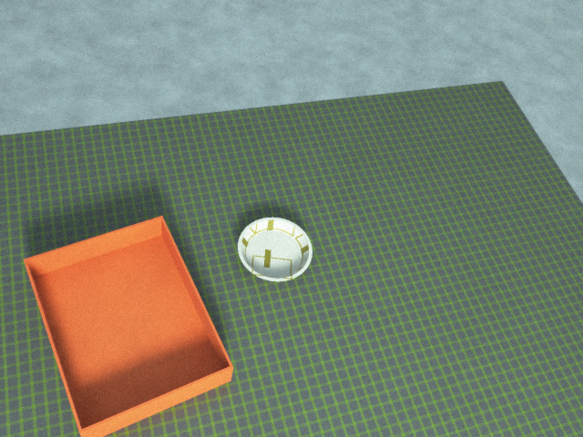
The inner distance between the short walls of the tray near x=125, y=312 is 14.2 cm.
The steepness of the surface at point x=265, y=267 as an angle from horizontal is 0°.
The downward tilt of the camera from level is 54°.
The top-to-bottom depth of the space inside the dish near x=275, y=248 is 0.9 cm.
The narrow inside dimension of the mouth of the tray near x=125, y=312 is 10.9 cm.
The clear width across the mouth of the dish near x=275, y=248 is 6.0 cm.
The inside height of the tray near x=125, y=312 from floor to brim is 2.7 cm.
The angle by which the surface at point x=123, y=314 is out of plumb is 90°.
